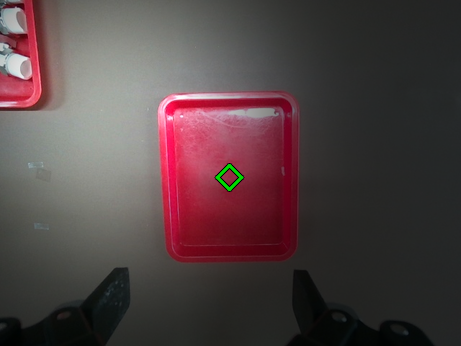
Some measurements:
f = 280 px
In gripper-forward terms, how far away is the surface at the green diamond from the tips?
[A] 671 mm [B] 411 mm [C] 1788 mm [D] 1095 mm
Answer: [B] 411 mm
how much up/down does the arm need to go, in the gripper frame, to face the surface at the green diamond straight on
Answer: up by 5 mm
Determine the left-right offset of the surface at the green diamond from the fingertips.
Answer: right by 9 mm
